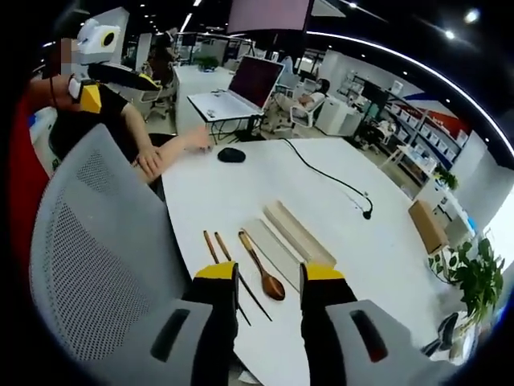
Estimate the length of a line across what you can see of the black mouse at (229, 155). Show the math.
Real size ~ 9.9 cm
Opposite edges: (218, 155), (245, 155)
Size in the image = 245 - 218 = 27 px
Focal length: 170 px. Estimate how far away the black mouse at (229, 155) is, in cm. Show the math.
Depth = focal length * real size / size in the image = 170 * 9.9 / 27 = 62.3 cm
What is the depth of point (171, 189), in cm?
43.1
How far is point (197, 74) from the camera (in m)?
2.011
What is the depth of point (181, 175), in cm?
48.0
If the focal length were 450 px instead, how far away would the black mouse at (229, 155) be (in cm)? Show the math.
Depth = focal length * real size / size in the image = 450 * 9.9 / 27 = 165.0 cm
